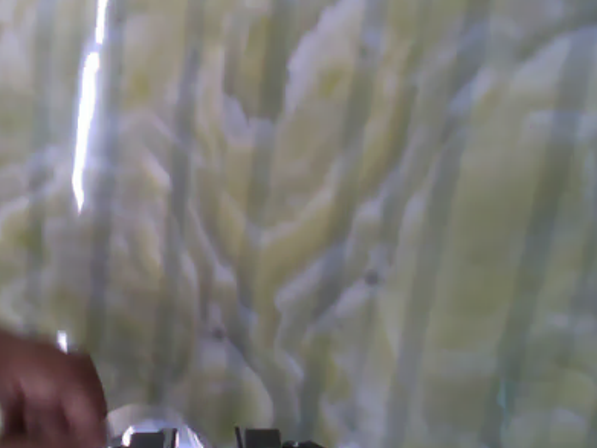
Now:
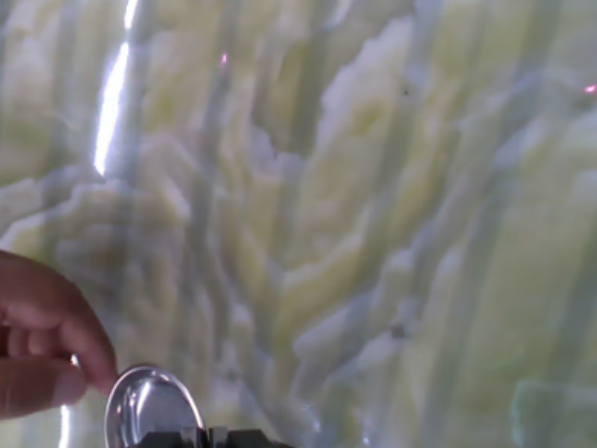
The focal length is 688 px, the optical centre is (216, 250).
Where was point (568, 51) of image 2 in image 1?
[508, 3]
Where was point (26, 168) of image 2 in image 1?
[11, 154]
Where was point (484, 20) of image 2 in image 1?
out of view
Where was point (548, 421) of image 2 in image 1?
[516, 351]
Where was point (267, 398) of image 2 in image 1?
[254, 356]
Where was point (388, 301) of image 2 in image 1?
[361, 252]
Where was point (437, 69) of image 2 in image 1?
[391, 29]
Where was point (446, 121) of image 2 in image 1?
[403, 77]
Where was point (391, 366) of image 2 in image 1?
[368, 313]
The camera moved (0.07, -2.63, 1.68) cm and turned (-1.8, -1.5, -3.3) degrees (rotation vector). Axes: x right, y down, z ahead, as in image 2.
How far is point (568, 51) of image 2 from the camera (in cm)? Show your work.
Same point in image 1: (508, 3)
Lens distortion: small
Corrected for the turn = (508, 3) rotated by (1.8, 1.5, 3.3) degrees = (548, -7)
Shift in y = -7 - 51 = -58 px
Pixels from centre = -7 - 250 = -257 px
Depth = (focal length * move down - pixels from centre * move ahead) / shift = (688 * (-2.63) - (-257) * 1.68) / (-58) = (-1809.44 - (-431.76)) / (-58) = -1377.68 / (-58) = 23.8 cm
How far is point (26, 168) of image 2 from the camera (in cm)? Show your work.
Same point in image 1: (11, 154)
Lens distortion: small
Corrected for the turn = (11, 154) rotated by (1.8, 1.5, 3.3) degrees = (36, 122)
Shift in y = 122 - 168 = -46 px
Pixels from centre = 122 - 250 = -128 px
Depth = (focal length * move down - pixels from centre * move ahead) / shift = (688 * (-2.63) - (-128) * 1.68) / (-46) = (-1809.44 - (-215.04)) / (-46) = -1594.4 / (-46) = 34.7 cm
